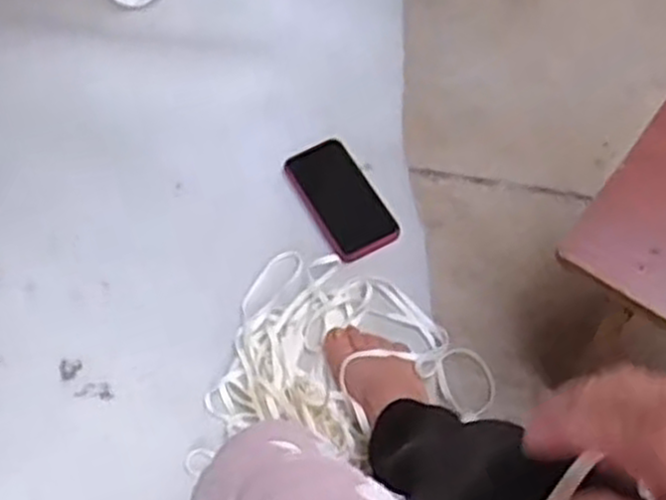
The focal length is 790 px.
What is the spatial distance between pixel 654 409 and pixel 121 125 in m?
0.870

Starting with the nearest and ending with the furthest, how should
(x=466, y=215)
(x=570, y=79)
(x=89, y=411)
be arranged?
(x=89, y=411)
(x=466, y=215)
(x=570, y=79)

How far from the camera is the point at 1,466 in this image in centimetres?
81.1

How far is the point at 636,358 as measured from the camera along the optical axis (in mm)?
653

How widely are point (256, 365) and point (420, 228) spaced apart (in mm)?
254

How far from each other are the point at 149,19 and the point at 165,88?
13.3 cm

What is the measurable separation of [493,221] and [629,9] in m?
0.393

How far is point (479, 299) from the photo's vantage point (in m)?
0.893

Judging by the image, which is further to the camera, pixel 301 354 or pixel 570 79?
pixel 570 79

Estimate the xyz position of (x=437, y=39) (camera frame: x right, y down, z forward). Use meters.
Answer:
(0.140, -0.282, 1.072)

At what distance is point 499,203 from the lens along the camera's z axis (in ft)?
3.120

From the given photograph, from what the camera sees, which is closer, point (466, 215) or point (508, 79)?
point (466, 215)

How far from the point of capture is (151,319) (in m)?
0.909

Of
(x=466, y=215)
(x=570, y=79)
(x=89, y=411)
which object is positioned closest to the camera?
(x=89, y=411)

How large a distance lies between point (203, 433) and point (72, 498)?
14.5cm

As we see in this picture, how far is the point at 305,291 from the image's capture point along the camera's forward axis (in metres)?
0.902

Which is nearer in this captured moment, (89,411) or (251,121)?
(89,411)

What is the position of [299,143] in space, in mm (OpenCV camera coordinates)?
(-43, -136, 1020)

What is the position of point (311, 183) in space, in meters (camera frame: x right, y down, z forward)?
(-0.026, -0.082, 0.978)

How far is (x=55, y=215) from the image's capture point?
0.986 m

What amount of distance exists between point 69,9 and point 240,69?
0.275 m

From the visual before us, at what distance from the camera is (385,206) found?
95.3 cm

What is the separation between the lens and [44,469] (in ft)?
2.655
